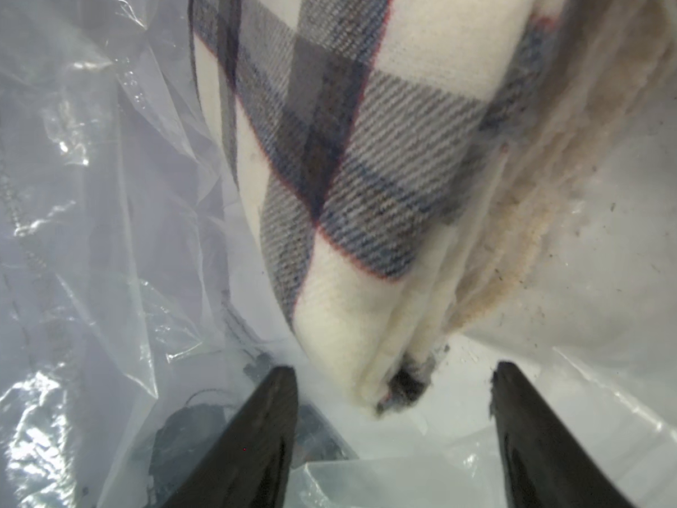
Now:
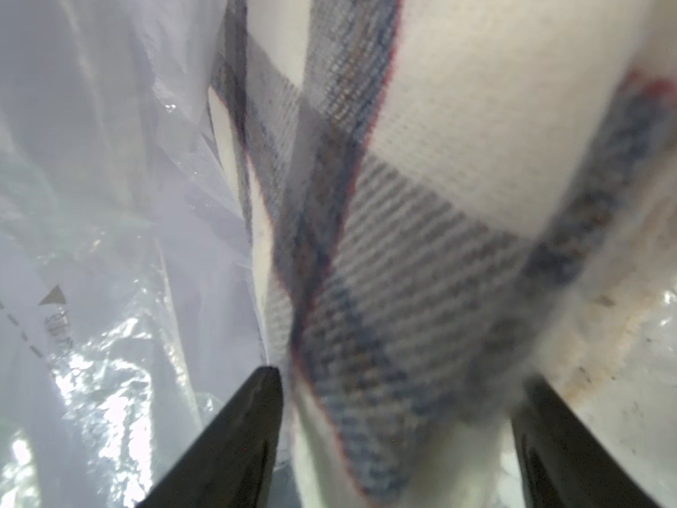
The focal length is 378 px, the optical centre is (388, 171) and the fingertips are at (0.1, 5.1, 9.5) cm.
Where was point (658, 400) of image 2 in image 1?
[554, 302]
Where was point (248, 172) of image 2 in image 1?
[235, 112]
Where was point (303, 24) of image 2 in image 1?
out of view
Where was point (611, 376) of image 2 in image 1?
[520, 282]
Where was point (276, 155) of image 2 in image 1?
[269, 89]
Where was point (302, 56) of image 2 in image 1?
[298, 4]
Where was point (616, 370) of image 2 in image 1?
[524, 276]
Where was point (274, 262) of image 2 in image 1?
[276, 174]
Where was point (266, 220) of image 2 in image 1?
[256, 146]
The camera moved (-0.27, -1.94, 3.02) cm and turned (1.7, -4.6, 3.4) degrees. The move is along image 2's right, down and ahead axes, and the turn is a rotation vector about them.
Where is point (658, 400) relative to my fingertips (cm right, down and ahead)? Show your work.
Match in image 1: (554, 302)
Lens distortion: small
Without the rotation = (554, 302) rotated by (-1.7, 4.6, -3.4) degrees = (602, 309)
Disparity in y = 309 - 400 = -91 px
Pixels from centre = 309 - 171 = 138 px
Depth = (focal length × move down - pixels from centre × move ahead) / disparity = (378 × (-1.94) - 138 × 3.02) / (-91) = (-733.32 - 416.76) / (-91) = -1150.08 / (-91) = 12.6 cm
Right of the camera ≈ 9.0 cm
Down from the camera ≈ 7.1 cm
Offset = (right, down, depth) - fingertips = (9.0, 7.1, 12.6) - (0.1, 5.1, 9.5) = (8.9, 2.0, 3.1) cm
If I closed now, would that point be between the fingertips? no
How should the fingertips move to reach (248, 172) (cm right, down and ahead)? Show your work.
Match in image 1: (235, 112)
Lens distortion: small, but non-square pixels can throw off triangulation
Depth by eye ≈ 15.1 cm
Right of the camera = (x - centre x) × depth / focal length = (248 - 388) × 15.1 / 378 = -5.6 cm
Down from the camera = (y - centre y) × depth / focal length = (172 - 171) × 15.1 / 378 = 0.0 cm
Offset = (right, down, depth) - fingertips = (-5.6, 0.0, 15.1) - (0.1, 5.1, 9.5) = (-5.7, -5.1, 5.6) cm
If I closed now, would that point be between the fingertips? no
